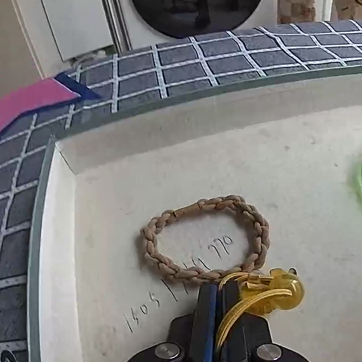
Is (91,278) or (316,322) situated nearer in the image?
(316,322)

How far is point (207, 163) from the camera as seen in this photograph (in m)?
0.182

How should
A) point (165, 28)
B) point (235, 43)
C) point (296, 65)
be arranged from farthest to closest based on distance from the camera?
point (165, 28)
point (235, 43)
point (296, 65)

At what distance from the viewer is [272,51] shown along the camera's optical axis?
0.279 meters

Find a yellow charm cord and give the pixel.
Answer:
[271,295]

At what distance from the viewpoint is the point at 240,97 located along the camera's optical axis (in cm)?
18.5

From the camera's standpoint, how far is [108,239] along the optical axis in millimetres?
159

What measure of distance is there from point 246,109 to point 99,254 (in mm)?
124

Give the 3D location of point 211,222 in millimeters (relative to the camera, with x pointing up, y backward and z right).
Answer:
(-20, -152, 15)

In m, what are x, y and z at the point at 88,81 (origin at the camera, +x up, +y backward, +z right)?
(0.102, -0.296, -0.096)

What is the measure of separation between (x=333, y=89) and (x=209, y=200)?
0.120m

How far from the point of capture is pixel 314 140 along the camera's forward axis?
18.1 centimetres

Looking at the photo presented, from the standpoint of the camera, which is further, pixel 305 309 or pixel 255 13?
pixel 255 13

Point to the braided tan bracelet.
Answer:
(203, 238)

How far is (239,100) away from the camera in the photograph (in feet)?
0.611

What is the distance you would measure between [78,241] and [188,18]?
3.541 feet

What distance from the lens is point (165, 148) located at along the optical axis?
196 millimetres

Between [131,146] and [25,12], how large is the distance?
808 millimetres

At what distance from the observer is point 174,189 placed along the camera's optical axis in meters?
0.172

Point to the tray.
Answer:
[46,220]
